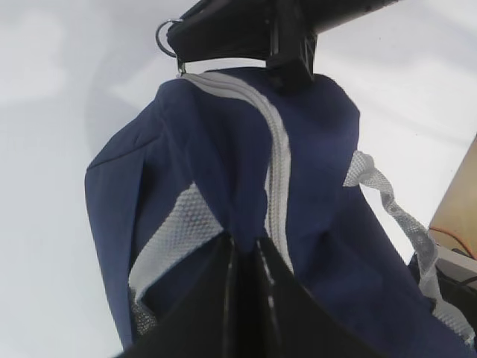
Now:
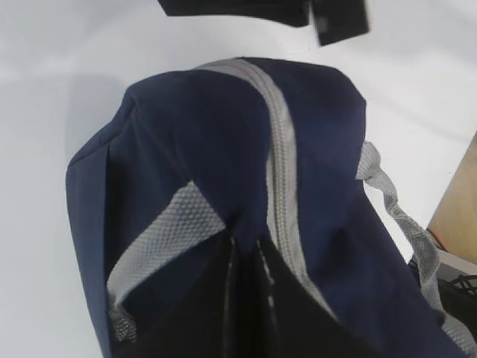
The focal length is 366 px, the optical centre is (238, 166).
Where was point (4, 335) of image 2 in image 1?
[47, 317]
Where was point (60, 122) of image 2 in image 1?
[95, 136]
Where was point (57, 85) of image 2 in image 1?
[92, 104]
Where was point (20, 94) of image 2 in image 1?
[63, 113]
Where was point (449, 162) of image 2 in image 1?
[447, 163]
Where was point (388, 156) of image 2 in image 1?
[387, 159]
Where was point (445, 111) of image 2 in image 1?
[441, 116]
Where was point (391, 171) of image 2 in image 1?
[390, 173]
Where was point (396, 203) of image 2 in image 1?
[393, 201]
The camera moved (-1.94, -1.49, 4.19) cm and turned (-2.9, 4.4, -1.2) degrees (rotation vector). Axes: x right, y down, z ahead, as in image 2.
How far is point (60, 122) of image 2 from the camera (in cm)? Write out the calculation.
Same point in image 1: (95, 136)
Lens distortion: small
With the camera's turn undone = (95, 136) rotated by (2.9, -4.4, 1.2) degrees = (61, 112)
Parallax in y = 112 - 122 = -10 px
Pixels from centre = 112 - 166 = -54 px
Depth = (focal length * move down - pixels from centre * move ahead) / parallax = (366 * (-1.49) - (-54) * 4.19) / (-10) = (-545.34 - (-226.26)) / (-10) = -319.08 / (-10) = 31.9 cm
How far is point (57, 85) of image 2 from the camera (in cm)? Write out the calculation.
Same point in image 1: (92, 104)
Lens distortion: small
With the camera's turn undone = (92, 104) rotated by (2.9, -4.4, 1.2) degrees = (58, 79)
Parallax in y = 79 - 85 = -6 px, too small to triangulate
Depth: about 32.0 cm
